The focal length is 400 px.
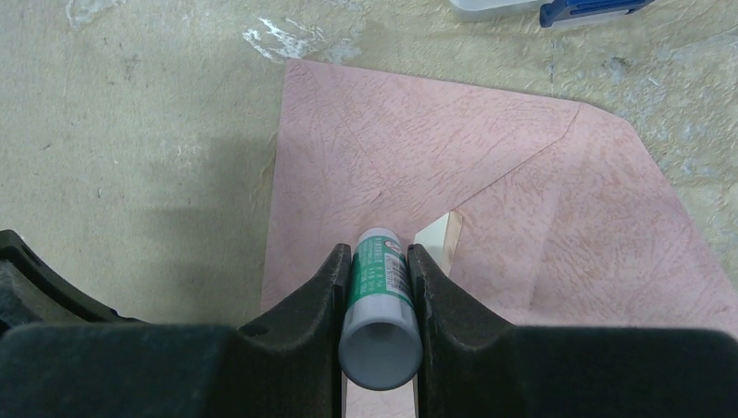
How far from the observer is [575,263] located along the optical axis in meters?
0.154

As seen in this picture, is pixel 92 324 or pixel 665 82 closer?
pixel 92 324

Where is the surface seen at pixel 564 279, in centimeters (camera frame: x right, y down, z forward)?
(7.8, 2.8, 15.6)

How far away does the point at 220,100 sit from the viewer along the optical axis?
16.2cm

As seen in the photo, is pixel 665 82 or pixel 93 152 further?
pixel 93 152

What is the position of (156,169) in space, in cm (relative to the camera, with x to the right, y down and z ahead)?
(-8.9, -1.7, 17.2)

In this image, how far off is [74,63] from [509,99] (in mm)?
175

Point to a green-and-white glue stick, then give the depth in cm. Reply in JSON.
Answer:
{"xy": [381, 279], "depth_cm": 11.1}

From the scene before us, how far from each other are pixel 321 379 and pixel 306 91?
112 mm

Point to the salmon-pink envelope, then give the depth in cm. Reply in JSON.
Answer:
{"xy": [540, 196], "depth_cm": 15.1}

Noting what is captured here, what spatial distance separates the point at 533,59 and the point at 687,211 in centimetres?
8.1

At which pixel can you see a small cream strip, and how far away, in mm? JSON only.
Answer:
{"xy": [438, 242], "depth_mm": 161}

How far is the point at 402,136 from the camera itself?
0.506 feet

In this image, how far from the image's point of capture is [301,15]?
5.95 inches

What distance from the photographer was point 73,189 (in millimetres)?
180

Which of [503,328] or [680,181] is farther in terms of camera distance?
[680,181]

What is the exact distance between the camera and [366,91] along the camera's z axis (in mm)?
153

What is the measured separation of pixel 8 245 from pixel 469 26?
15.4 centimetres

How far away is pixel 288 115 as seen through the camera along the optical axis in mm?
159

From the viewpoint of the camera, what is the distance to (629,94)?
13.9 centimetres
